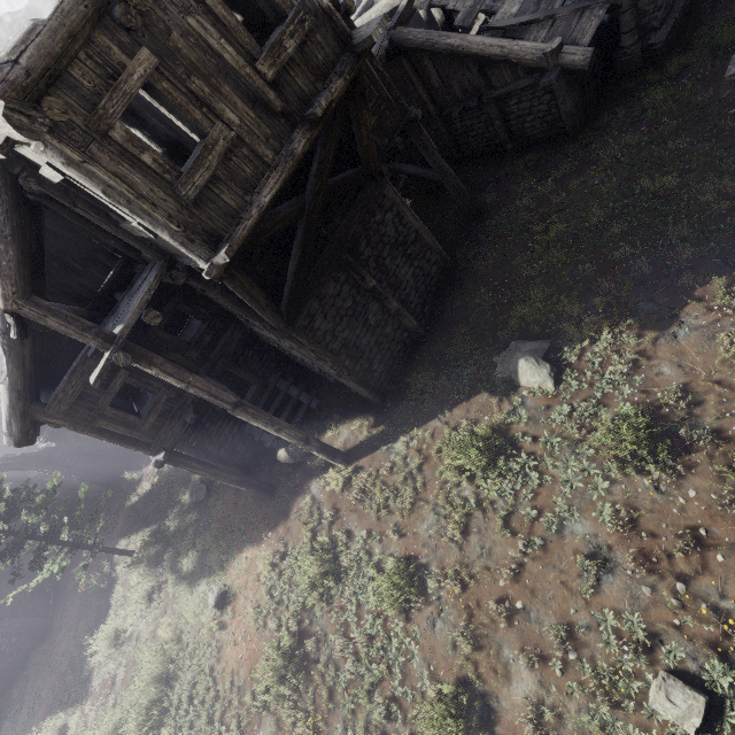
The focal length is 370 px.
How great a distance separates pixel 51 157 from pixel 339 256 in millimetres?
6003

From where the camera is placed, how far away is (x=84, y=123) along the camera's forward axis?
4.69m

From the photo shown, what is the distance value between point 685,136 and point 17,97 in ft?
45.7

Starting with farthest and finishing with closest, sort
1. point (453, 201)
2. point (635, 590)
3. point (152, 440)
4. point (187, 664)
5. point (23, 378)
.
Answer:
point (453, 201) → point (187, 664) → point (152, 440) → point (23, 378) → point (635, 590)

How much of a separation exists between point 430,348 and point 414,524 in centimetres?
524

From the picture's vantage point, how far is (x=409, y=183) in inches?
692

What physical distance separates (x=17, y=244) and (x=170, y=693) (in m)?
13.7

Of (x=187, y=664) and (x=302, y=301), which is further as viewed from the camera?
(x=187, y=664)

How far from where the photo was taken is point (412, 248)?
37.0 ft

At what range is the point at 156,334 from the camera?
32.4 feet

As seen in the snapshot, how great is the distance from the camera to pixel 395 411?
11547 millimetres

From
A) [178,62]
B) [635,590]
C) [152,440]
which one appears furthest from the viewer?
[152,440]

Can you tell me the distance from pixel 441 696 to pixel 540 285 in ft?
32.0

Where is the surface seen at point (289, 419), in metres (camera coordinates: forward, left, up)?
(14.83, 3.13, -2.11)

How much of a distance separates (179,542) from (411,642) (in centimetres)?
1196

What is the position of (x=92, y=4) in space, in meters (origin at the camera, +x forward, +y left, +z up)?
(4.49, 3.36, 4.44)

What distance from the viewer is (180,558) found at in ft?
49.3

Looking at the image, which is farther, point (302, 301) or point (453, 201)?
point (453, 201)

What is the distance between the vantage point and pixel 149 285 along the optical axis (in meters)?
7.32

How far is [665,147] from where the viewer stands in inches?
389

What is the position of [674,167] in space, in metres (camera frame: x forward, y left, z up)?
(9.38, -7.84, 5.12)

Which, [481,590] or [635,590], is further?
[481,590]

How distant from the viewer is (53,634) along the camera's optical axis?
1906cm
